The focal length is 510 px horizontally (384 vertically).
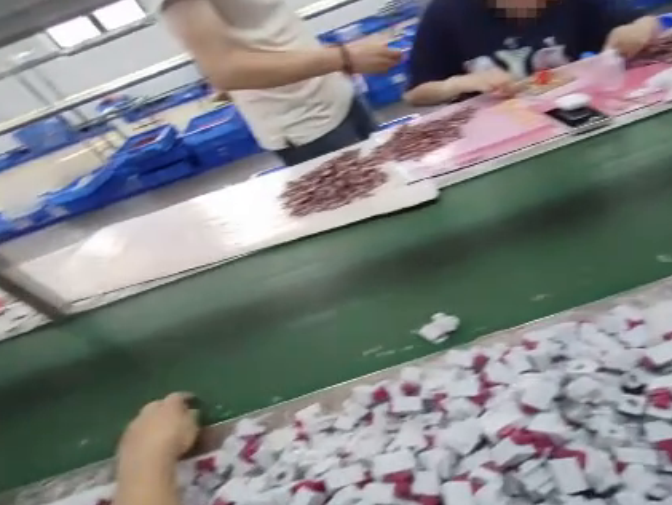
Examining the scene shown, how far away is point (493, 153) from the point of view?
2.752 ft

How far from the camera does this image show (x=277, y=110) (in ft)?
4.25

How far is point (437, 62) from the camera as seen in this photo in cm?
117.0

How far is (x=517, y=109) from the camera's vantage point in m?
0.98

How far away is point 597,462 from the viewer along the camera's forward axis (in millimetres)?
278

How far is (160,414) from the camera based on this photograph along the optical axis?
0.51 metres

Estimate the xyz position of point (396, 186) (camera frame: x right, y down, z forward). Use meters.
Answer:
(0.107, -0.147, 0.863)

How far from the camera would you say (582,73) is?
3.083 ft

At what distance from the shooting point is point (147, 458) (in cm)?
41.8

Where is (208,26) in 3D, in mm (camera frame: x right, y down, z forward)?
(-232, -560, 1022)

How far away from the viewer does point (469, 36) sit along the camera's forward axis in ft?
3.77
